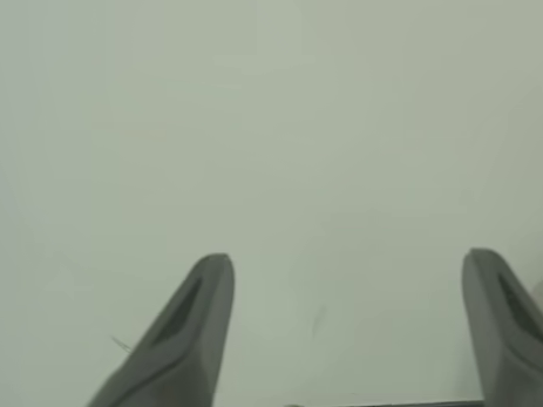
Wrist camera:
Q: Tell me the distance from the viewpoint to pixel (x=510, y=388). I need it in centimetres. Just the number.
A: 7.8
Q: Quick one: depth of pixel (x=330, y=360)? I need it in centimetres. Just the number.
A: 67.1
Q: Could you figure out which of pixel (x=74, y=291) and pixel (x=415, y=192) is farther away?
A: pixel (x=74, y=291)
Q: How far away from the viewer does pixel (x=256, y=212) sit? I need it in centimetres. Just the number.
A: 59.0
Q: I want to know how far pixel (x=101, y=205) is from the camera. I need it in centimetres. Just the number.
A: 62.8
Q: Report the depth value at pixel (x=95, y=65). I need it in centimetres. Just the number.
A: 54.7
